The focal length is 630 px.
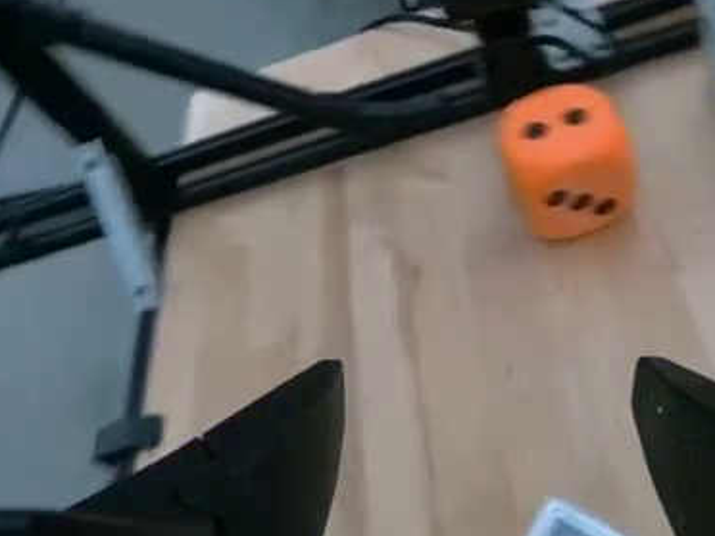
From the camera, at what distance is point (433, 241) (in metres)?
0.50

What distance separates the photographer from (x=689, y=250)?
0.41m

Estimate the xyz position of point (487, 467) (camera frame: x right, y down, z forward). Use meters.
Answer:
(0.082, 0.125, 0.381)

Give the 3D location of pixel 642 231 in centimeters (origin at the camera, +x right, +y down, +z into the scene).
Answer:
(20.6, -2.7, 42.8)

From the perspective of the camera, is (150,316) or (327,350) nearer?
(327,350)

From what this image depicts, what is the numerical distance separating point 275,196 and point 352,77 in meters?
0.15

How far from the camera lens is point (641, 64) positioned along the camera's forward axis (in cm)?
51.6

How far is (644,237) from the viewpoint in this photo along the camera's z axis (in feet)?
1.40

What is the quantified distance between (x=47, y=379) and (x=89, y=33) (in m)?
1.50

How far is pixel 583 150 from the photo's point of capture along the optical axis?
390 millimetres

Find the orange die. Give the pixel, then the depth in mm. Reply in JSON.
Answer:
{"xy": [567, 162], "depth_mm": 392}

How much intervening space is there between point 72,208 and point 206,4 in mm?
2225

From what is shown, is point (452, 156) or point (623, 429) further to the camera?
point (452, 156)

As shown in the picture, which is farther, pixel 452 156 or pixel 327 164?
pixel 327 164

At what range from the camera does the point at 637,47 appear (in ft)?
1.67

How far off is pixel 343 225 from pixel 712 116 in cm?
31.2

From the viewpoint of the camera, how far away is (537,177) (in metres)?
0.40

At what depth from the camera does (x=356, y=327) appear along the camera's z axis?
1.571ft
